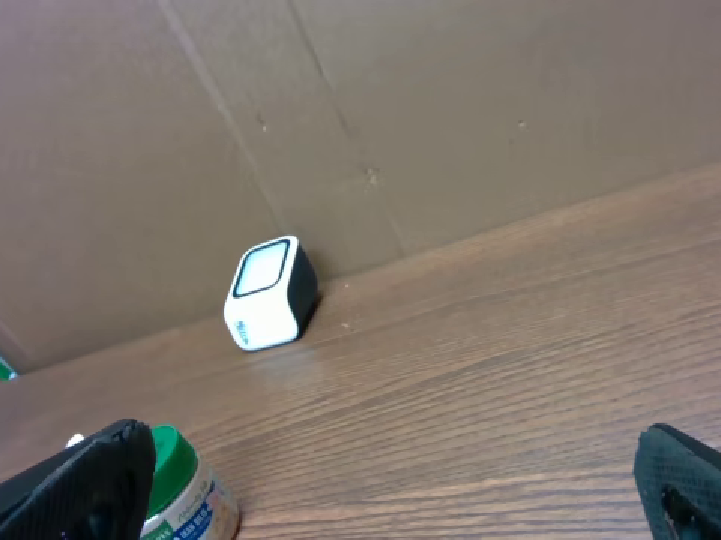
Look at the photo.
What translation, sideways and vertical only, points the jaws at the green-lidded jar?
That's 139 millimetres to the left and 200 millimetres down.

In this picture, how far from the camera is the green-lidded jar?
It's 310 millimetres away.

